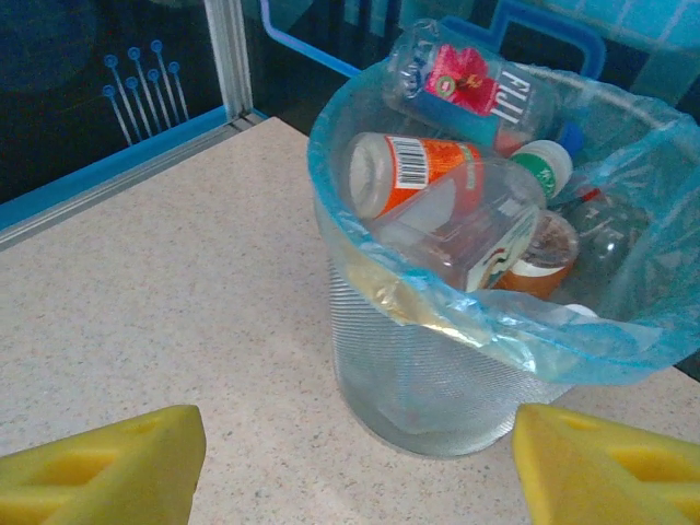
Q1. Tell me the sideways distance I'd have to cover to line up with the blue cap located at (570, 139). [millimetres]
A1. 169 mm to the right

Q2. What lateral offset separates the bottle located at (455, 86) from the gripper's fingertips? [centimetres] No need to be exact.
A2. 7 cm to the right

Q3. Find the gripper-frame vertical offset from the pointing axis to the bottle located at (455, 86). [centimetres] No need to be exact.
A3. 5 cm up

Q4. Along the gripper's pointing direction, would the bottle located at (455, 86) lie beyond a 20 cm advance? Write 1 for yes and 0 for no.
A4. 1

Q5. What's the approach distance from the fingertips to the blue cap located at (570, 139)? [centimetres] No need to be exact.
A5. 28 cm

